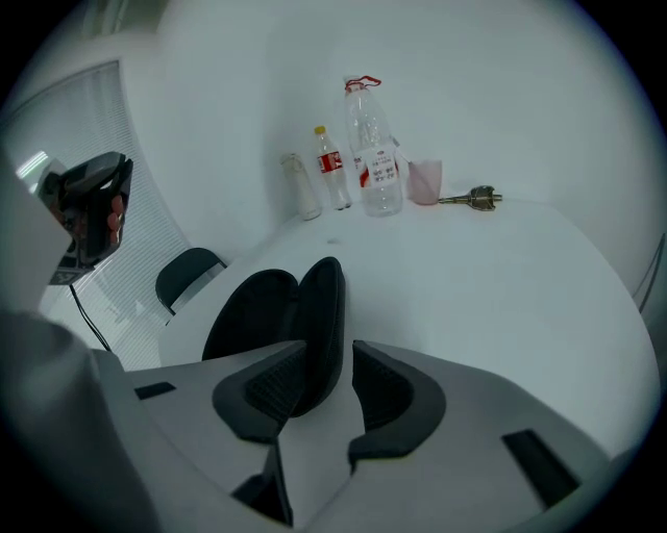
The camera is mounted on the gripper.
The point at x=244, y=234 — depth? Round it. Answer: About 78 centimeters.
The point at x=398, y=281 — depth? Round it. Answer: About 19 centimeters.
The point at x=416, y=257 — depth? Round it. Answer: About 21 centimeters.
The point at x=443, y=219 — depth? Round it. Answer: About 26 centimeters.
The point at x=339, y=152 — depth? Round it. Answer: About 39 centimeters.
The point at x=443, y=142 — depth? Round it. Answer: About 26 centimeters.
